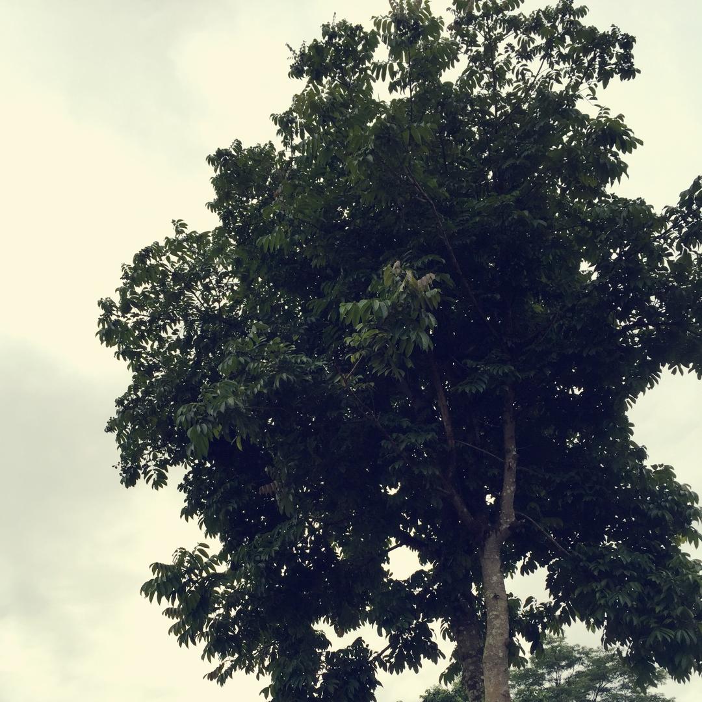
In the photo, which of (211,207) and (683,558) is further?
(211,207)

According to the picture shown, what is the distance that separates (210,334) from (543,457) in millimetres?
7463

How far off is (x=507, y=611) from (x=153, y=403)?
8.20 metres

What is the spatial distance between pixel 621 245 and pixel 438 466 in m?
5.16

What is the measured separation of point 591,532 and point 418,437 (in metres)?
4.25

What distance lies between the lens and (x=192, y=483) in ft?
55.0

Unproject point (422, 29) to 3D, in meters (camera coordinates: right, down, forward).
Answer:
(1.25, -5.58, 13.37)

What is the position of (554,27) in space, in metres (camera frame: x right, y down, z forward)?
(4.09, -6.51, 15.52)

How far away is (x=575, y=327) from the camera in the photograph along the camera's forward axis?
45.9 ft

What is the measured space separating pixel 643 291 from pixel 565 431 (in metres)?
3.40

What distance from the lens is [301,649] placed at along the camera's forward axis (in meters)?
15.5

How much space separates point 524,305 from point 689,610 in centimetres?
618

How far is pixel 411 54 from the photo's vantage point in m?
13.7

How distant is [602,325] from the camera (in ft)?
45.3

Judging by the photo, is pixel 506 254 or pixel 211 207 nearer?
pixel 506 254

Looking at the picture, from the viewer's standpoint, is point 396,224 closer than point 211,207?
Yes

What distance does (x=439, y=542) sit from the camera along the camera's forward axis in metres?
15.9

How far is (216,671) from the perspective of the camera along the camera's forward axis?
1742 centimetres

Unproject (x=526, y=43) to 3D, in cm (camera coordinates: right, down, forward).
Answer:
(357, -625, 1563)

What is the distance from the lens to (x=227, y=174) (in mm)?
16375

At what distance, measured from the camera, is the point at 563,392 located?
15133 mm
